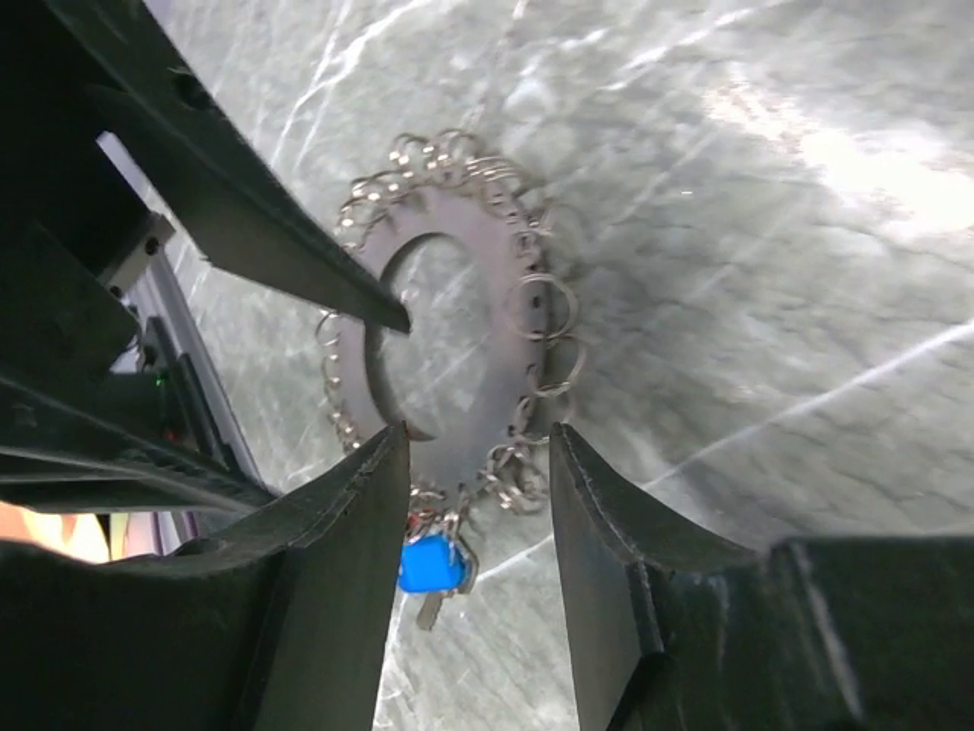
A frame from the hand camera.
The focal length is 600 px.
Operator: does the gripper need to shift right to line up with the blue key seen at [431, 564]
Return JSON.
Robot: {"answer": false}
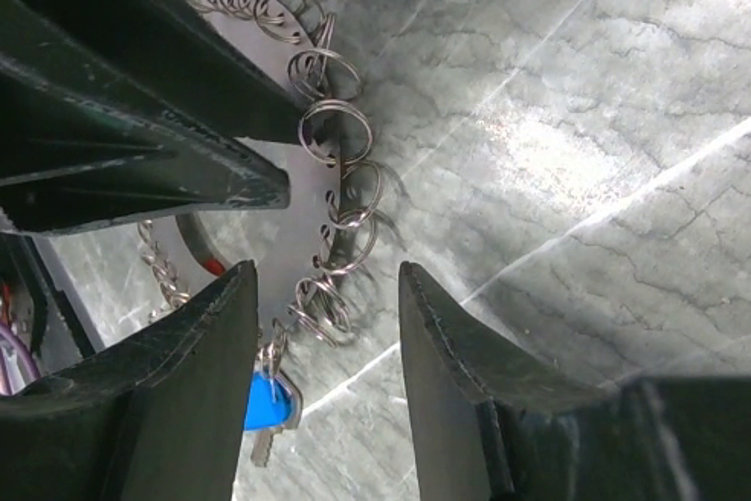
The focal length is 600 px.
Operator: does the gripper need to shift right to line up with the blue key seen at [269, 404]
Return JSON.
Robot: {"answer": false}
